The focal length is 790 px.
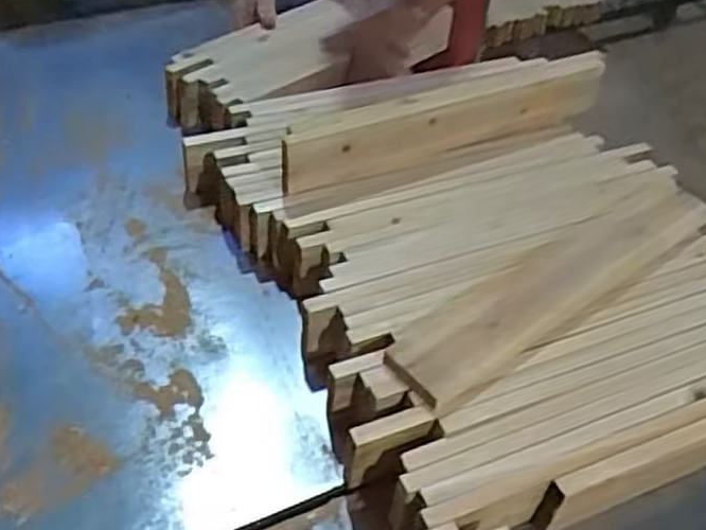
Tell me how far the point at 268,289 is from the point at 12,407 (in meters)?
0.311

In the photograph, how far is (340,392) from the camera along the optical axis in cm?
79.7

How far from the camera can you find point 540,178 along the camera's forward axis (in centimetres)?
105.3

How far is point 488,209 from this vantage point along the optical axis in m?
0.986

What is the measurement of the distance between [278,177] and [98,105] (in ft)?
1.472

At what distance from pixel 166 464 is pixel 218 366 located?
128 millimetres

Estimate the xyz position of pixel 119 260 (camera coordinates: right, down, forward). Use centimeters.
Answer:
(-28.8, -0.6, 98.0)

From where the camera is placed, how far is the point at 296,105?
3.664ft

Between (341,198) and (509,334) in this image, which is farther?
(341,198)

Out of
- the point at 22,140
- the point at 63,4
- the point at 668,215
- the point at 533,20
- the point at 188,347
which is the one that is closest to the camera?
the point at 188,347

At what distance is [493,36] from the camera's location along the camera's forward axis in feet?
8.780

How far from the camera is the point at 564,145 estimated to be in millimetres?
1112

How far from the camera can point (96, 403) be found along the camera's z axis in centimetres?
82.9

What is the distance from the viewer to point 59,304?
0.924 m

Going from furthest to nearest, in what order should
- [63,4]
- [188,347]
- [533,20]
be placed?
[533,20], [63,4], [188,347]

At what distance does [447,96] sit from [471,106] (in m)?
0.039

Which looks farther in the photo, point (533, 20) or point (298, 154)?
point (533, 20)

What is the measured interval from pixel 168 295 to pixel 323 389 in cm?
23.1

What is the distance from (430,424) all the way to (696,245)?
456mm

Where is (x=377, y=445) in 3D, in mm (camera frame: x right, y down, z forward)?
(23, 169, 743)

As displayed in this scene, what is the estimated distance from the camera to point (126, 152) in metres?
1.216

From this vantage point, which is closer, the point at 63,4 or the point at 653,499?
the point at 653,499

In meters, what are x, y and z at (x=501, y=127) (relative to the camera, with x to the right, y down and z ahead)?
(0.207, -0.191, 1.091)
